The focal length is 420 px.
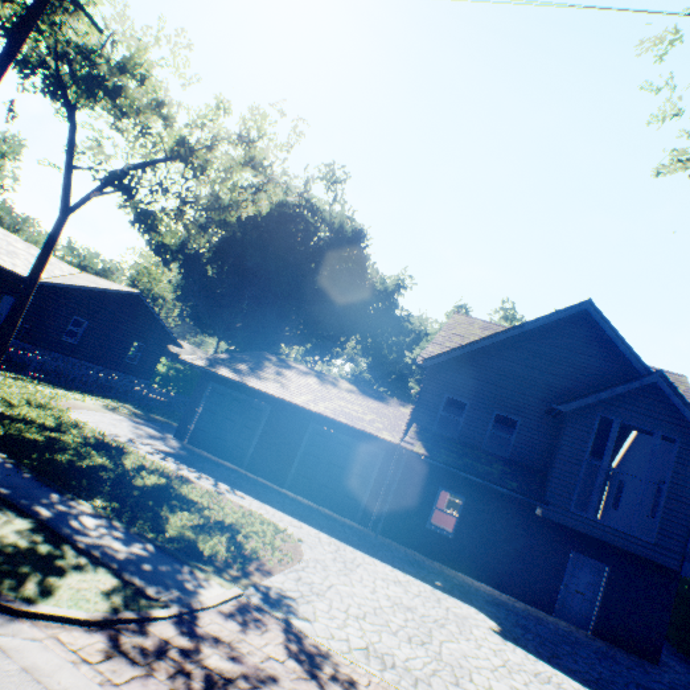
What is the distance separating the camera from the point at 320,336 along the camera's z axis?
179 feet

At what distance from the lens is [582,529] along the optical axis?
13.3 m

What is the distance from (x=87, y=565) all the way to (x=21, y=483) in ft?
10.4

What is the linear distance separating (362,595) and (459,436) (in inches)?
332

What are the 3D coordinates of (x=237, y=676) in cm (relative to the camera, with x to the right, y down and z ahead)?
(-128, 399, 500)

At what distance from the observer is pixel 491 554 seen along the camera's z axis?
582 inches

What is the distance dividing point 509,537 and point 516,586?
1597 mm

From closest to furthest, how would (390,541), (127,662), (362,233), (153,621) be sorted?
(127,662) → (153,621) → (390,541) → (362,233)

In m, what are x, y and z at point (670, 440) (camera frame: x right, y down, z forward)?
(11.50, 3.39, 14.24)

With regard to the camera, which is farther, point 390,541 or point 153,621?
point 390,541

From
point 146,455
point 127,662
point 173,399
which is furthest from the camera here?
point 173,399

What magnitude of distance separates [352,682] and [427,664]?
2.12 metres

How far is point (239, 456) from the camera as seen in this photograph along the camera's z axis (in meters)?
18.7

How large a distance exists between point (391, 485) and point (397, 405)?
554cm

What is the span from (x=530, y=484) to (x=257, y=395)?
39.0ft

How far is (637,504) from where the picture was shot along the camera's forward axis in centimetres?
1302

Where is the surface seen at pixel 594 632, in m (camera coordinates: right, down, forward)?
(8.26, 9.52, 13.24)

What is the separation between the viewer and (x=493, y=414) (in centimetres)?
1614

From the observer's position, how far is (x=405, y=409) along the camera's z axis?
68.8ft

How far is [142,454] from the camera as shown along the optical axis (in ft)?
46.9

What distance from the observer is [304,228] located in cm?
4629

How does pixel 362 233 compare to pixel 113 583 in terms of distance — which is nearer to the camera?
pixel 113 583

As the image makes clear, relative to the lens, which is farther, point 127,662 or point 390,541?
point 390,541
